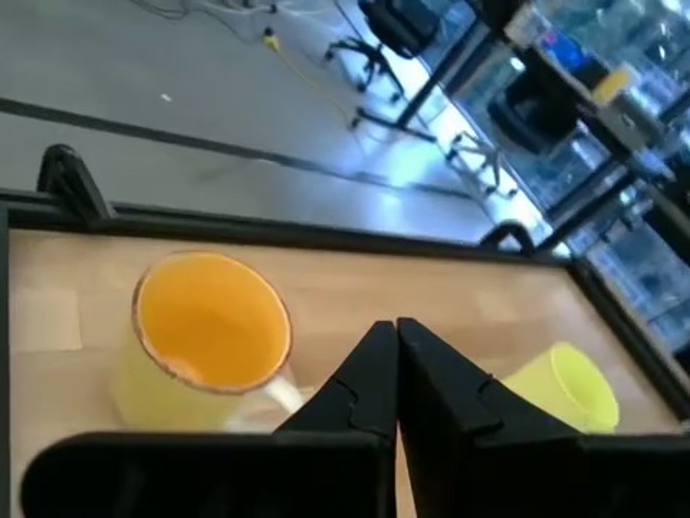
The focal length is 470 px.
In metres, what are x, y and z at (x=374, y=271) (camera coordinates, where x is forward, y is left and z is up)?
(0.527, -0.033, -0.014)

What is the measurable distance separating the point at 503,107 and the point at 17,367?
3303 mm

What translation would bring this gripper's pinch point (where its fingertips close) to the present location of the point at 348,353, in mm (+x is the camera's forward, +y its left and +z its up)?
(316, 6, -66)

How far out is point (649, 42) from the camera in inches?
118.97

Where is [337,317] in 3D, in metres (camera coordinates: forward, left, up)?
(0.447, 0.008, -0.056)

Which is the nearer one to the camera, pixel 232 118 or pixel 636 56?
pixel 232 118

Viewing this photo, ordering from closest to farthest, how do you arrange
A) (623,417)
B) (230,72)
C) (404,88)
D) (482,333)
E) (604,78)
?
1. (482,333)
2. (623,417)
3. (604,78)
4. (230,72)
5. (404,88)

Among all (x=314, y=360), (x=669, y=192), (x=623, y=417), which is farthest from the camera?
(x=669, y=192)

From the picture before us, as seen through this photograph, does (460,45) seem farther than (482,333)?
Yes

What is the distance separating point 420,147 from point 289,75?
3.280 feet

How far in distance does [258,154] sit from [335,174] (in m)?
0.435

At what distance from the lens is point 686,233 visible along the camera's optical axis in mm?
1069

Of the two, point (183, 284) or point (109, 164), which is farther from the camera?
point (109, 164)

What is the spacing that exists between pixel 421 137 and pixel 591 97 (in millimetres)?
1405

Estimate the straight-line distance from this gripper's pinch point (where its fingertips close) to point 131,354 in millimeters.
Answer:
172

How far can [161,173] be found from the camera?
1.713 m

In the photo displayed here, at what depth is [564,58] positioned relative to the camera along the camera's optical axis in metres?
2.187

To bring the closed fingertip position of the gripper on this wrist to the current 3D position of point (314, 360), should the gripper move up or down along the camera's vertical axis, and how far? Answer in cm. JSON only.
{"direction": "down", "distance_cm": 6.7}

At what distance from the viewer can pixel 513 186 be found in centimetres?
343.4

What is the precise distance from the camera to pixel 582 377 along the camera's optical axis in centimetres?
46.7

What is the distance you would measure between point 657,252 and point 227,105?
1.877 m

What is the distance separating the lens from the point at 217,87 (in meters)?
2.310

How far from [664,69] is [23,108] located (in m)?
3.502

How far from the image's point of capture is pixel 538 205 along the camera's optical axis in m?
3.344

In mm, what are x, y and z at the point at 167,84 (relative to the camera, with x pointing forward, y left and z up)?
(2092, 803, 789)

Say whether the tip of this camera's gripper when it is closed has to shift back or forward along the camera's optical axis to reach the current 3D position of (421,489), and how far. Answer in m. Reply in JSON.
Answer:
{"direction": "back", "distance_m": 0.037}

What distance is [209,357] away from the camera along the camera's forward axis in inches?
11.92
